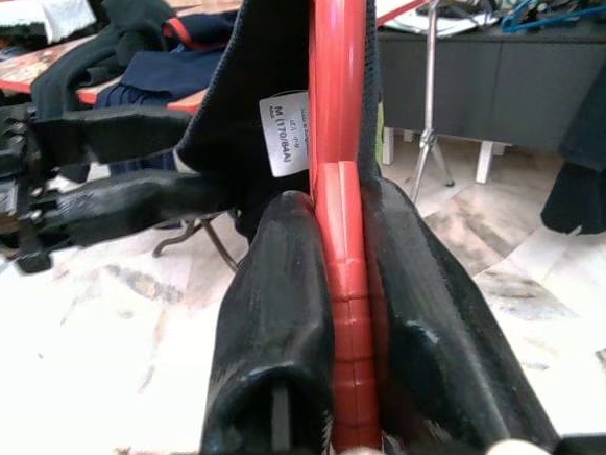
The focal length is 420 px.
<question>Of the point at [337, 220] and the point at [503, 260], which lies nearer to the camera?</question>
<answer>The point at [337, 220]</answer>
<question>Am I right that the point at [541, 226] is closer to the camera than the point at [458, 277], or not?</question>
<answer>No</answer>
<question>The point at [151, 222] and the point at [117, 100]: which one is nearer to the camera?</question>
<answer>The point at [151, 222]</answer>
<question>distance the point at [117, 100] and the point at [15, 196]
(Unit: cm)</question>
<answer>50.9 centimeters</answer>
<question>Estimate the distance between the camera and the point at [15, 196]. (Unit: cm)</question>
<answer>15.6 centimeters</answer>
